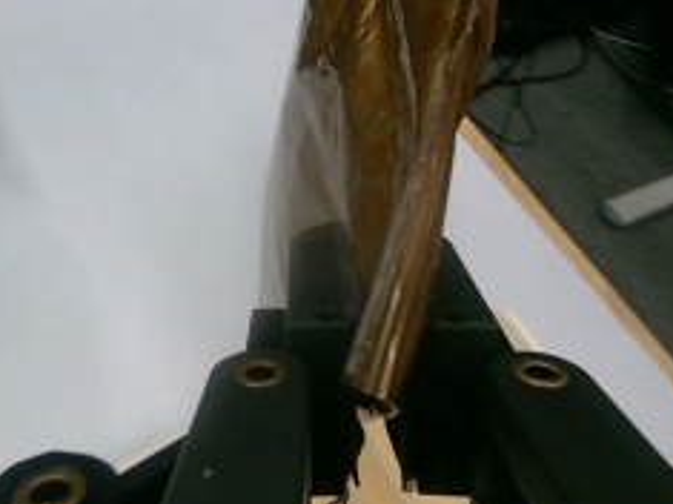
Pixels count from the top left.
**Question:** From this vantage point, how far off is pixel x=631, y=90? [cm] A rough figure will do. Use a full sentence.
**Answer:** The range from the camera to pixel x=631, y=90 is 184 centimeters.

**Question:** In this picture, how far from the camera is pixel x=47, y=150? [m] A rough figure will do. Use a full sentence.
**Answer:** The distance between the lens and pixel x=47, y=150 is 0.41 meters.

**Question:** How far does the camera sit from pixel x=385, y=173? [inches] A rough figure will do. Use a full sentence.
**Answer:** From the viewpoint of this photo, pixel x=385, y=173 is 3 inches away.

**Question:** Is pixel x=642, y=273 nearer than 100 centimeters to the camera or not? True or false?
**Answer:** false

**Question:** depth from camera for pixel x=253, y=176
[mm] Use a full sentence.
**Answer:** Pixel x=253, y=176 lies at roughly 446 millimeters from the camera.

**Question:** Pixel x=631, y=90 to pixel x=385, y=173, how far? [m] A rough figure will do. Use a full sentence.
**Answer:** distance from pixel x=631, y=90 to pixel x=385, y=173 is roughly 2.01 meters

